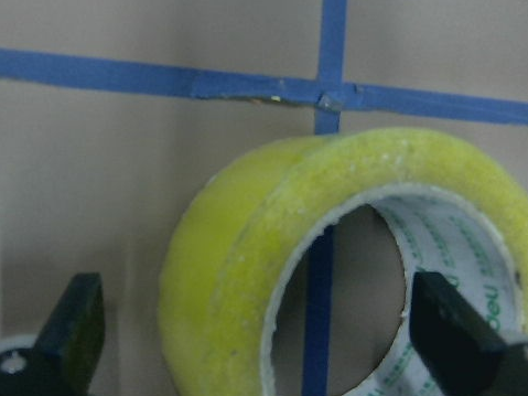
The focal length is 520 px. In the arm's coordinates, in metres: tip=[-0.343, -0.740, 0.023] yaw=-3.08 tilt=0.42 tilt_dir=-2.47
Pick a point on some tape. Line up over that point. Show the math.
Tape: pixel (460, 218)
Spot straight below the gripper: (237, 278)
Offset right in the picture ≈ 0.051 m
Offset up in the picture ≈ 0.021 m
Picture right, in the arm's axes = (cos(yaw), sin(yaw)) = (cos(-3.08), sin(-3.08)) = (-0.998, -0.062)
Picture up, in the arm's axes = (-sin(yaw), cos(yaw)) = (0.062, -0.998)
Move = offset right × picture right + offset up × picture up = 0.051 × (-0.998, -0.062) + 0.021 × (0.062, -0.998) = (-0.050, -0.024) m
New position = tip + move = (-0.343, -0.740) + (-0.050, -0.024) = (-0.393, -0.764) m
Length of the move = √((-0.050)² + (-0.024)²) = 0.055 m
Lined up to begin with (within 0.02 m)? 0.055 ≥ 0.02, so no
